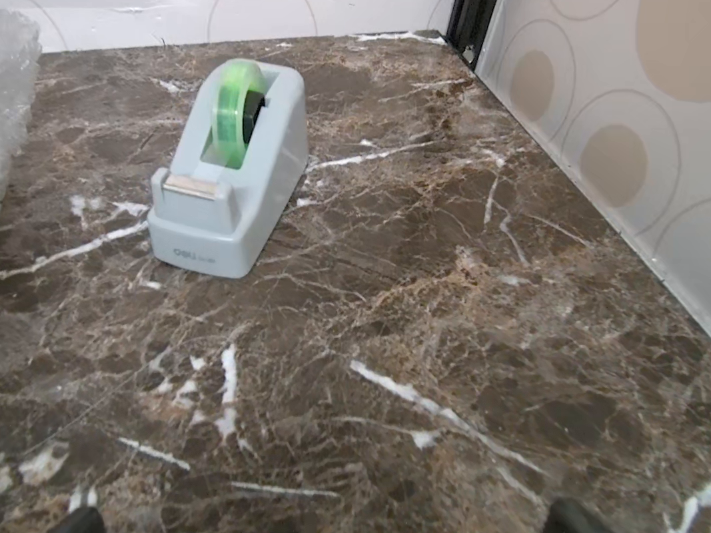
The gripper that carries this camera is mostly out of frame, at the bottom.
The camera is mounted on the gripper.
* **gripper advance needed to reach the tape dispenser @ (227,164):** 16 centimetres
* **the tape dispenser @ (227,164) lateral position vs fingertips:** 5 centimetres to the left
* **Image vertical correction to aim the jaws at the tape dispenser @ (227,164):** up
